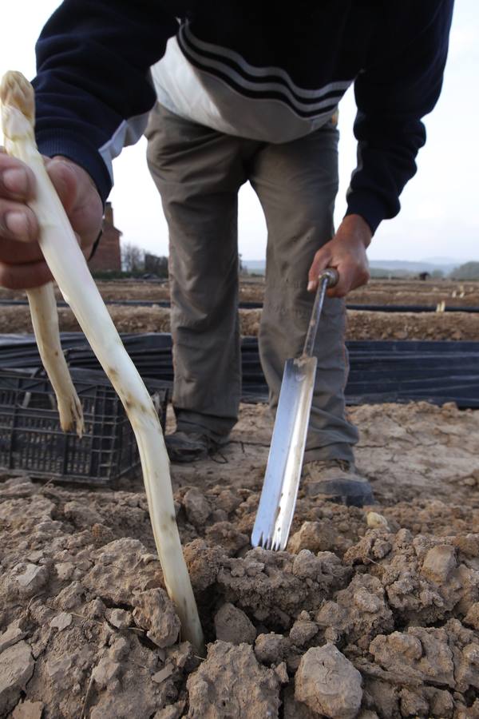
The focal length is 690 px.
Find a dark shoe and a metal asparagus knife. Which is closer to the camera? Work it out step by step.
Dark shoe: pixel (337, 482), depth: about 130.2 cm
Metal asparagus knife: pixel (290, 435), depth: about 113.9 cm
Comparison: 113.9 < 130.2
Closer: metal asparagus knife
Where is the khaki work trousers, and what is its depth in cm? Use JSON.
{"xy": [213, 271], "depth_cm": 156.8}
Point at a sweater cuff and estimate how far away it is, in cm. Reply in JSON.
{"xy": [77, 156], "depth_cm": 90.8}
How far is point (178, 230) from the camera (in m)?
1.548
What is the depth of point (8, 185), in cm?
73.0
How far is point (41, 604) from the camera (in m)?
0.820
